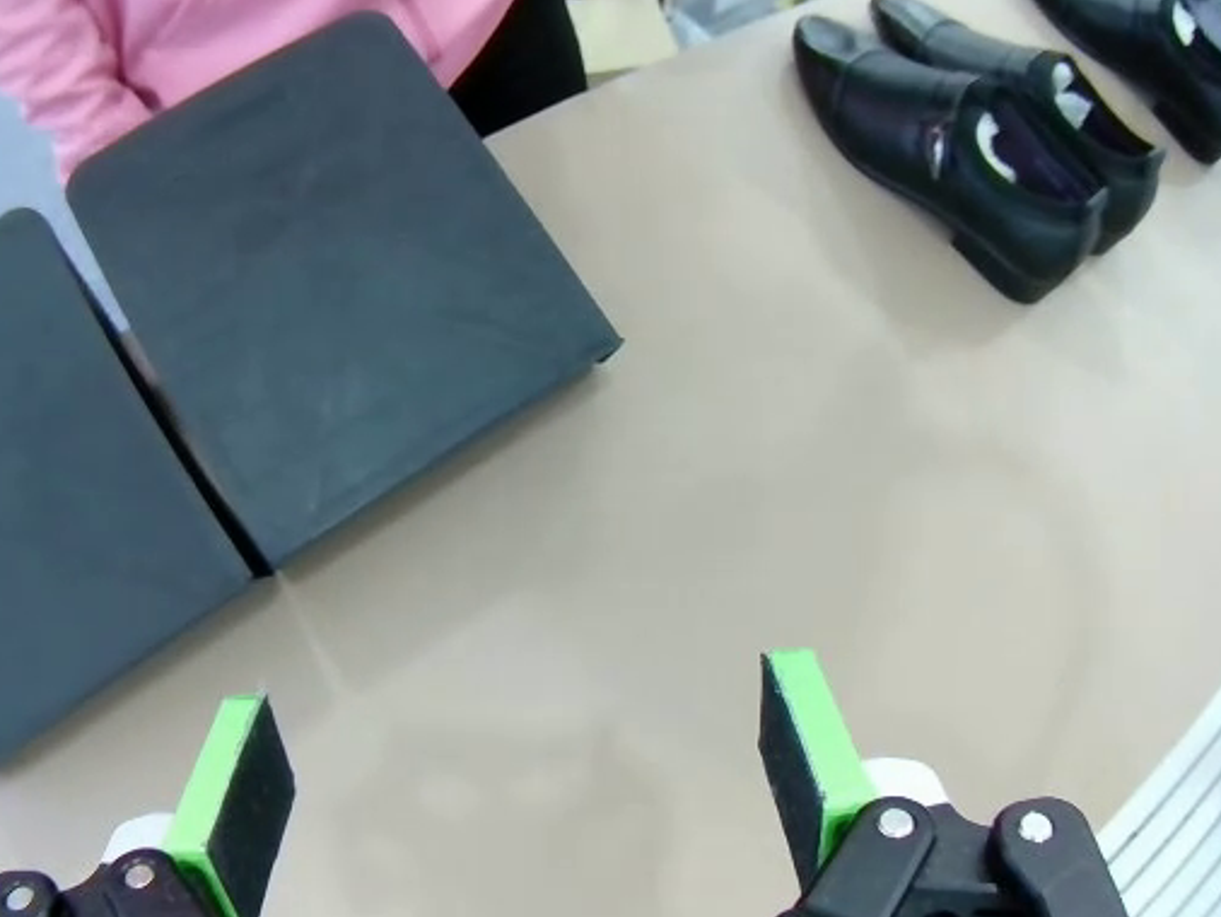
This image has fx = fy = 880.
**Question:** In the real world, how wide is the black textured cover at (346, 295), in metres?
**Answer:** 0.213 m

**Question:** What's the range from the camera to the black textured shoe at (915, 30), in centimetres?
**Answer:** 56.7 cm

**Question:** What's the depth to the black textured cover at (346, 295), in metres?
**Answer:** 0.444 m

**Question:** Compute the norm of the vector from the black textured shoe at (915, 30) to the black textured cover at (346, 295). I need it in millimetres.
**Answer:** 481 mm

